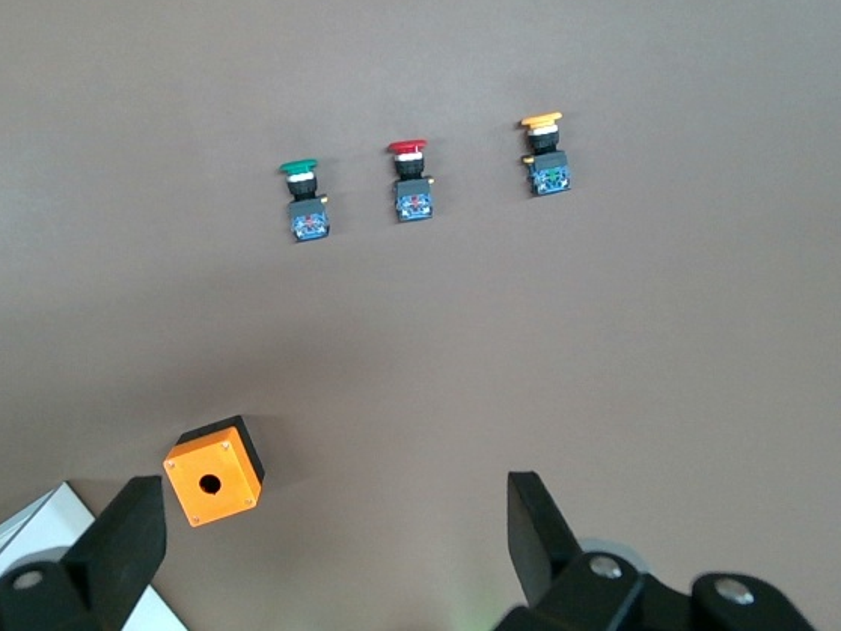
Please estimate how far the green-capped button at pixel column 303, row 196 lies ahead of the gripper tips along its pointing axis. Answer in cm. 42.6
Compared with the jaws, is the green-capped button at pixel column 303, row 196 on the left or the right? left
Say whether I should move up or down, in my camera's view, to point at the green-capped button at pixel column 303, row 196. up
